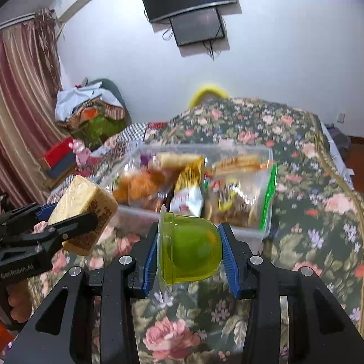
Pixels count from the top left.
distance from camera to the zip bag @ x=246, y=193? ~0.173 m.
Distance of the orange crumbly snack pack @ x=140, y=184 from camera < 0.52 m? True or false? True.
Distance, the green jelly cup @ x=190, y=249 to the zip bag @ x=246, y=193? ~0.105 m.
